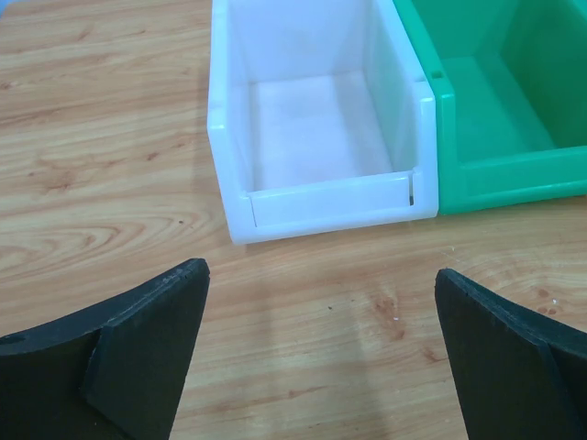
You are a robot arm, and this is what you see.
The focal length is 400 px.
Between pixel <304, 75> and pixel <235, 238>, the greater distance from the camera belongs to pixel <304, 75>.
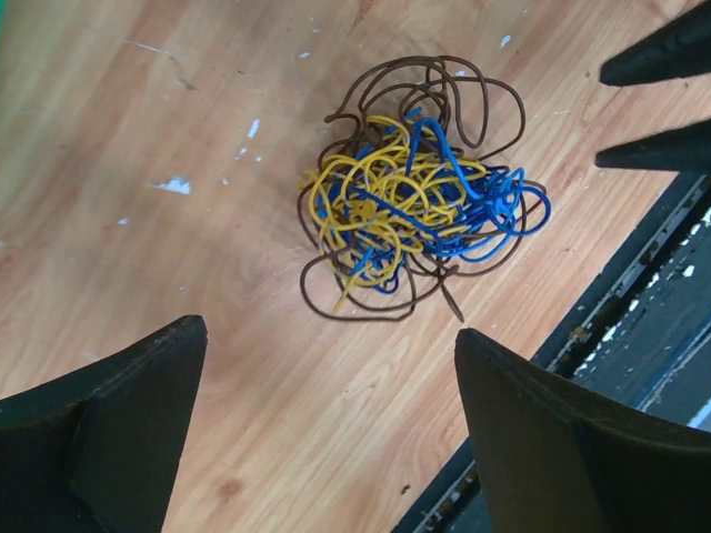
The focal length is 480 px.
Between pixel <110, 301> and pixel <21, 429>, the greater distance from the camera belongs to pixel <110, 301>.
